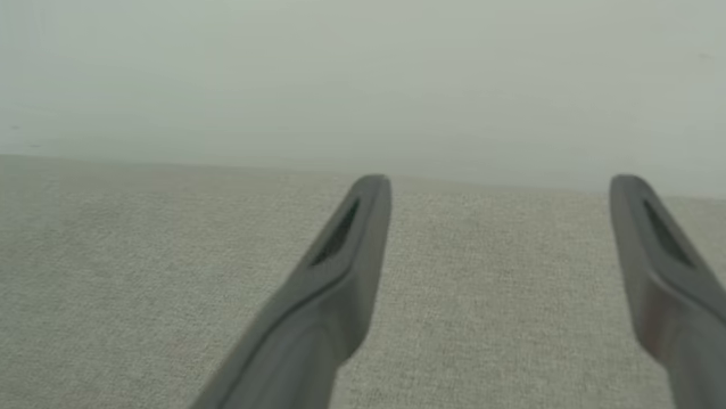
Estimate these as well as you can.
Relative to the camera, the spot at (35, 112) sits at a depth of 86.0 centimetres.
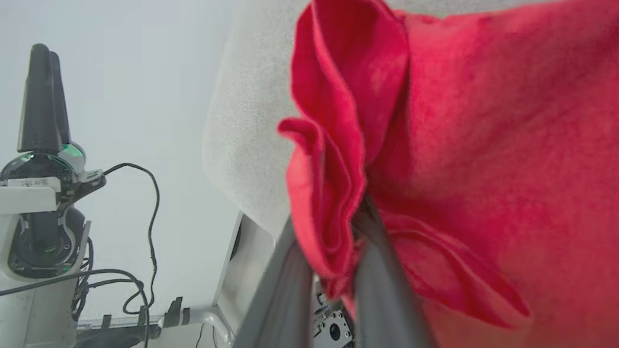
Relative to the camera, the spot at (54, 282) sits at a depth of 26.6 centimetres.
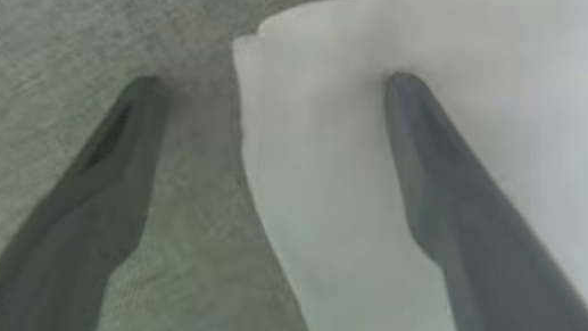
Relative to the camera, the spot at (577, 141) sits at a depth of 10.1 centimetres.
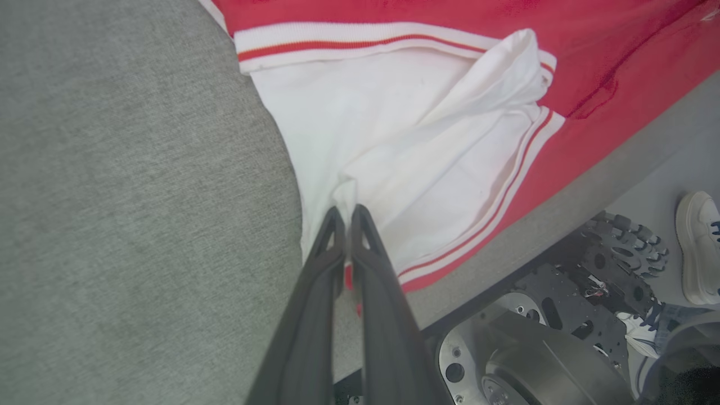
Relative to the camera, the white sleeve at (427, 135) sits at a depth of 14.4 centimetres.
